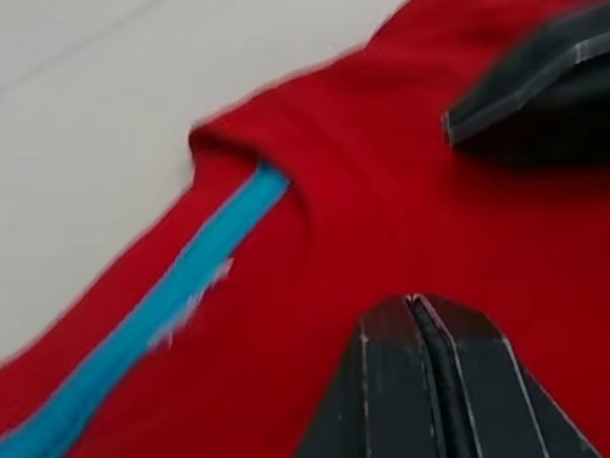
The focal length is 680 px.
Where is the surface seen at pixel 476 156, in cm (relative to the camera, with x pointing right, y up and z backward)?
(3.4, 1.4, -13.3)

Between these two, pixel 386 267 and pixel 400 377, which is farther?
pixel 386 267

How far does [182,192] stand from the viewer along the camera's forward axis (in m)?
0.150

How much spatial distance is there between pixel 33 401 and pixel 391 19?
13.7cm

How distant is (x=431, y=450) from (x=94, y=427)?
0.058 metres

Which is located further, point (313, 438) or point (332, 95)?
point (332, 95)

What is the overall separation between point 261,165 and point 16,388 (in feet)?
0.213

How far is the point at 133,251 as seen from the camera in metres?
0.139

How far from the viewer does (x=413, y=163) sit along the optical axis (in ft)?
0.448

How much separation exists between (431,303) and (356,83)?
0.088m

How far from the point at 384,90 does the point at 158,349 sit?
81mm

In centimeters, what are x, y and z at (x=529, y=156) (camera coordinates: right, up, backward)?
(4.3, 1.4, -12.8)

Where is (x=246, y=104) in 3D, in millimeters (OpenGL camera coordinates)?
(-14, 30, -165)

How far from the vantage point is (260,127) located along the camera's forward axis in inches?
6.04

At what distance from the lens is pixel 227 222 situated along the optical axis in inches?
5.32

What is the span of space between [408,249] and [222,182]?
0.046 m

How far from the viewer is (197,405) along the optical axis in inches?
3.92

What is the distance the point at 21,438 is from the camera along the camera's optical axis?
9.9 centimetres

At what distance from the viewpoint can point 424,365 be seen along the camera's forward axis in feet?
0.231

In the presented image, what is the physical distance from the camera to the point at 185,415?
98 millimetres
